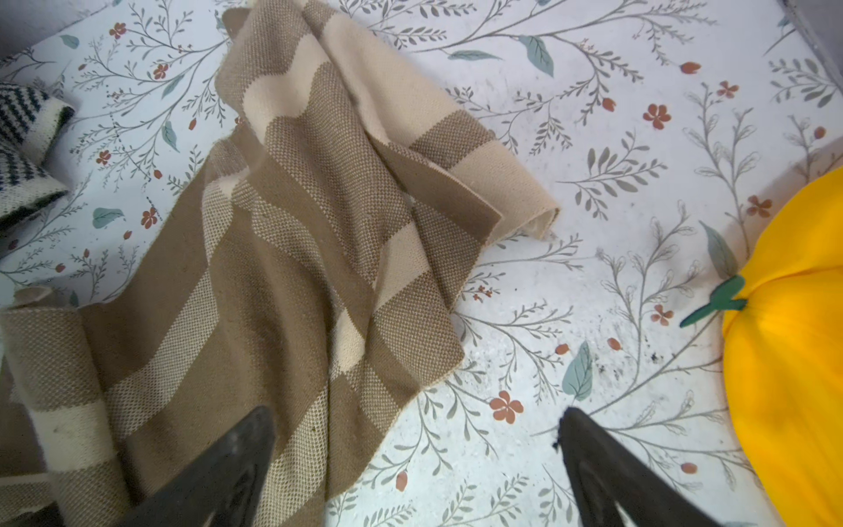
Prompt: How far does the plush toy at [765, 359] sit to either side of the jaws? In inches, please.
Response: Right 7.0 inches.

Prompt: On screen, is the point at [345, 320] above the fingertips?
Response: Yes.

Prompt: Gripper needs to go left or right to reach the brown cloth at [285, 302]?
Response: Left.

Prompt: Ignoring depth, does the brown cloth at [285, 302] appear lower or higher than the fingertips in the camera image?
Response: Higher.

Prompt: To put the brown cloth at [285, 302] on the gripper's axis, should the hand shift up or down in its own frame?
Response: Down.

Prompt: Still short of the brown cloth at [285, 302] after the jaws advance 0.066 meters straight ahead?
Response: Yes.

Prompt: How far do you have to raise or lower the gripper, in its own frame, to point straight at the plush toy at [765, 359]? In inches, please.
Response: Down 0.9 inches.

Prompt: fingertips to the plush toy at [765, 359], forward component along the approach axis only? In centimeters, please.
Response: 5.3 centimeters.

